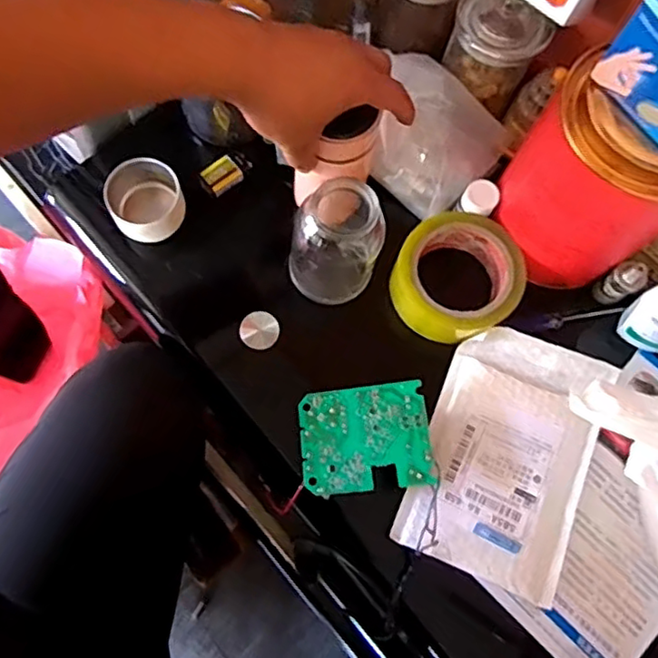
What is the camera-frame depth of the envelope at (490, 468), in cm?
50.0
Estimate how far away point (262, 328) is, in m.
0.56
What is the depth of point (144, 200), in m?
0.54
